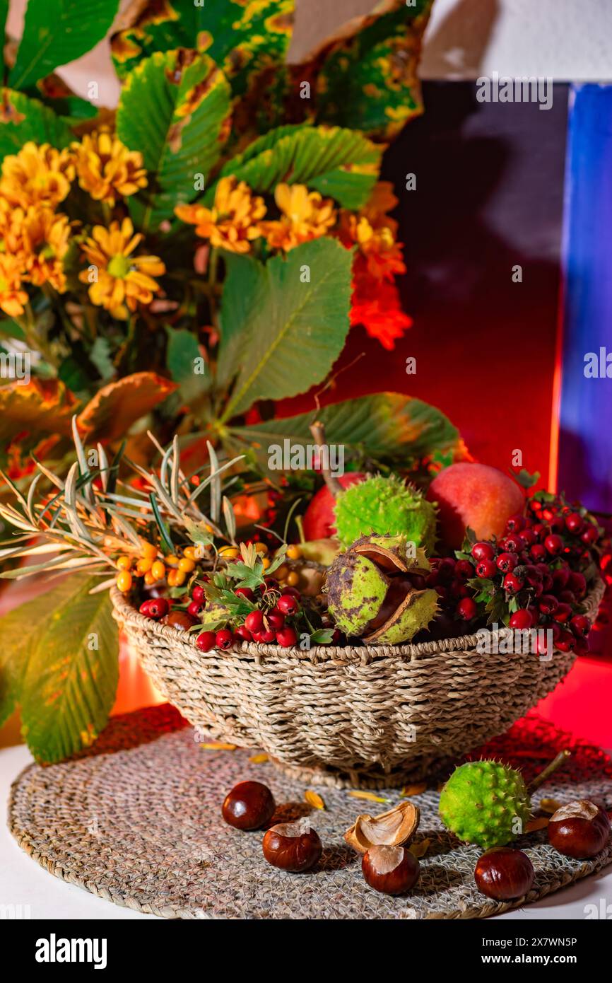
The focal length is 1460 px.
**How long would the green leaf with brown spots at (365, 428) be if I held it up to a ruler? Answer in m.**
0.154 metres

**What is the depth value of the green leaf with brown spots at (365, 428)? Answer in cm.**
100.7 centimetres

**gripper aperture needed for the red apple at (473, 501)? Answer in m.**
0.053 metres

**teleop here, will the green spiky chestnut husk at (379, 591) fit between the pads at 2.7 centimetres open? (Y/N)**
N

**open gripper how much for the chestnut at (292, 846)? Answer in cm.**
3.2 centimetres

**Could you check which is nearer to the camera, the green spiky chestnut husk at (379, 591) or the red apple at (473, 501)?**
the green spiky chestnut husk

